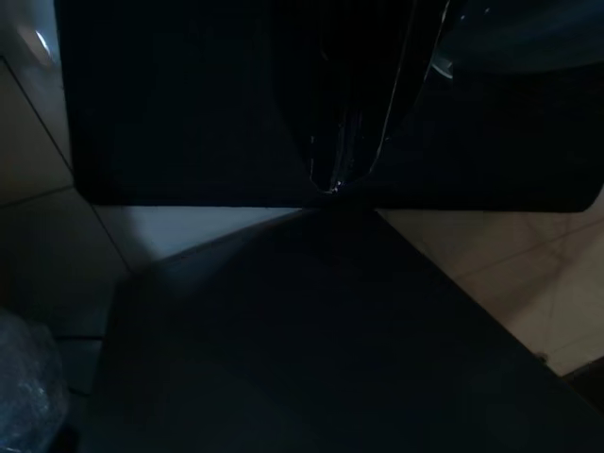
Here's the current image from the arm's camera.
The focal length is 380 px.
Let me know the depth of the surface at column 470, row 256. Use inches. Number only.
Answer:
39.4
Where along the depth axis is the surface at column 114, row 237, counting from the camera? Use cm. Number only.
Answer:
72.2
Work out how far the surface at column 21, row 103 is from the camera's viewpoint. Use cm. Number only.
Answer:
56.4
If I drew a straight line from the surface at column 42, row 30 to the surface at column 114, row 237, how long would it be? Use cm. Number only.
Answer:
35.5
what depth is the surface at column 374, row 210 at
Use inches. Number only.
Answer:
31.3
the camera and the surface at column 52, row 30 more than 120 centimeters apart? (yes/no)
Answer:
No
